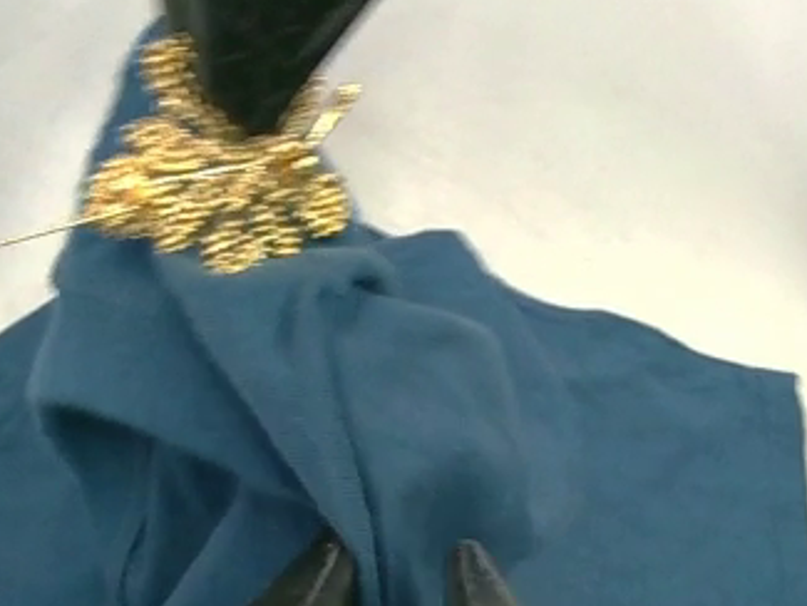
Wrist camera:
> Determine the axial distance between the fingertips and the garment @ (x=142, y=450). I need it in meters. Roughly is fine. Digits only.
0.02
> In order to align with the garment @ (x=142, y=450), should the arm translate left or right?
left
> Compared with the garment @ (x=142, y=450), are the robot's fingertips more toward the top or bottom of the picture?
bottom
